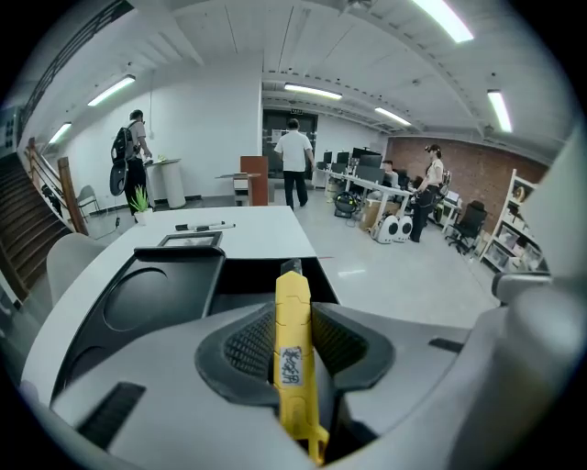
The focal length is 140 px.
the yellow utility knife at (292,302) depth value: 10 cm
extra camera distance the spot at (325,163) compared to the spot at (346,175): 138 cm
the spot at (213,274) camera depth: 13 cm
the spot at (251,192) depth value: 228 cm
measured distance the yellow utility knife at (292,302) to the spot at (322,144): 580 cm
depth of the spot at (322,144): 460 cm
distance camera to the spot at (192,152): 191 cm
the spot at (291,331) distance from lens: 9 cm
